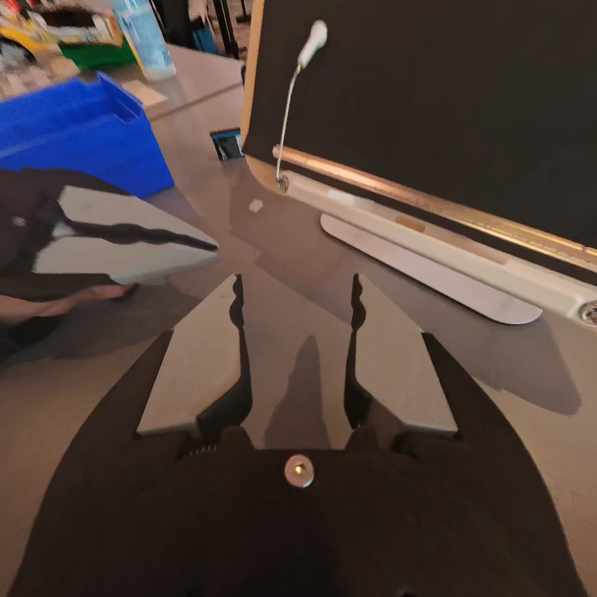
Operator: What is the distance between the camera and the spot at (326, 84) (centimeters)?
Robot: I'd say 16.6 cm.
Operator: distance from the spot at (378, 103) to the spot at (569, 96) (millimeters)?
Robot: About 87 mm apart.
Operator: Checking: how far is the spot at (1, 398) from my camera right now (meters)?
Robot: That's 0.215 m.
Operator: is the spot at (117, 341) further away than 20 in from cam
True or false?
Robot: false
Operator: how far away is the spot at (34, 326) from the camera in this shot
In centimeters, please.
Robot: The depth is 24.4 cm.
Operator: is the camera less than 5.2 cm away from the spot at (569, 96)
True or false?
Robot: false
